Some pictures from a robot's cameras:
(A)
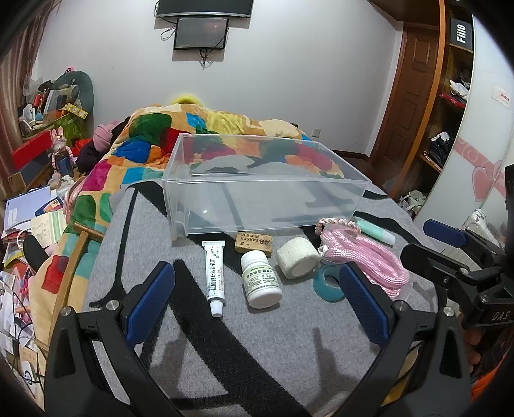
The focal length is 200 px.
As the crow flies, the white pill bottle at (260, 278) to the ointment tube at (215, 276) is 4.5 cm.
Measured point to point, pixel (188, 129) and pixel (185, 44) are 104.6 cm apart.
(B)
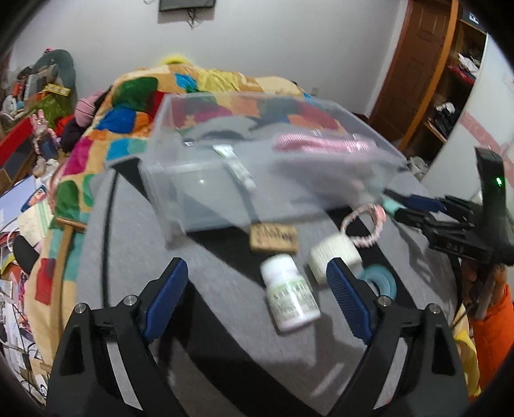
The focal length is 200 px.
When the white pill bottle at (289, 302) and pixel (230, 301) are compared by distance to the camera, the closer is the white pill bottle at (289, 302).
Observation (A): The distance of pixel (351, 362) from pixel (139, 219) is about 28.1 cm.
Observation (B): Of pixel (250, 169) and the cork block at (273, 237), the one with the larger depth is the cork block at (273, 237).
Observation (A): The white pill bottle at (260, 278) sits 15.5 cm from the camera.
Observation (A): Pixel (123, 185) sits 41.7 cm from the camera.
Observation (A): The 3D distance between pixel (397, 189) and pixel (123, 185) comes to 164.6 cm.
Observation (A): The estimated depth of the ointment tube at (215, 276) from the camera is 16.9 cm.
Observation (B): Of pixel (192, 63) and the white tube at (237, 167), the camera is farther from pixel (192, 63).
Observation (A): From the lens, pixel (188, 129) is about 67.1 cm away.
